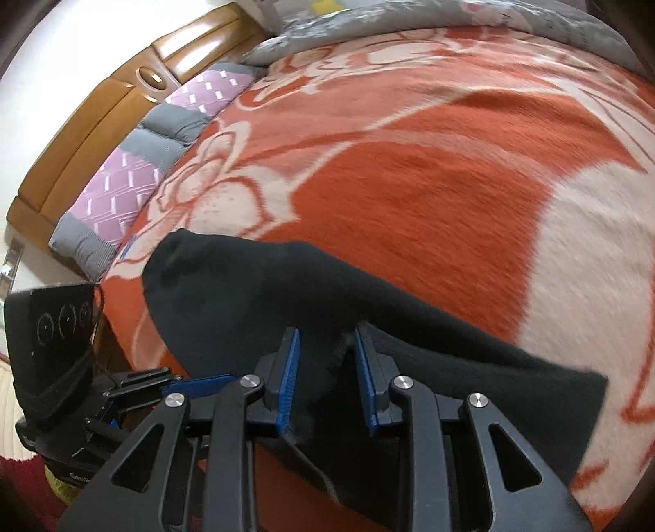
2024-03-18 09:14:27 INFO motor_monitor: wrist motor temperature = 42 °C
<question>Pixel x=396, y=332 and the dark pants at x=368, y=310: distance?</question>
<answer>0.9 inches</answer>
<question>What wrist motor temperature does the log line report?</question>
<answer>42 °C</answer>
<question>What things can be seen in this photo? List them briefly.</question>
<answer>Bed, headboard, pillows, patterned blanket, dark garment, gripper</answer>
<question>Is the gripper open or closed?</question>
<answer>The gripper is open.</answer>
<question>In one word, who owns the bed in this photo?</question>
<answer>Unknown</answer>
